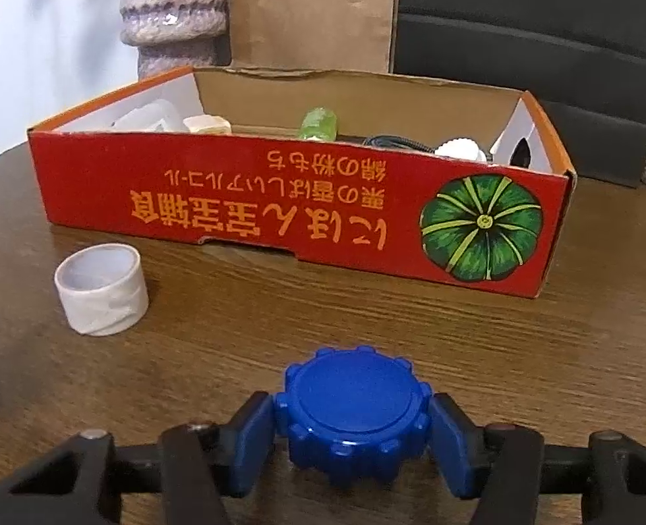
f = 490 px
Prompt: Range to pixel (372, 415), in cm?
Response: Looks like 13.5 cm.

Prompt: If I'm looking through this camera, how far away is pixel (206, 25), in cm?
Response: The depth is 50.7 cm.

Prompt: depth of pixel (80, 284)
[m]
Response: I'd estimate 0.227 m.

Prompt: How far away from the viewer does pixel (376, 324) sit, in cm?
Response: Estimated at 22.5 cm.

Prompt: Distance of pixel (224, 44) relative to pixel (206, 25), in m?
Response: Around 0.066 m.

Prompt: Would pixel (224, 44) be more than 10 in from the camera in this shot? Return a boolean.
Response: True

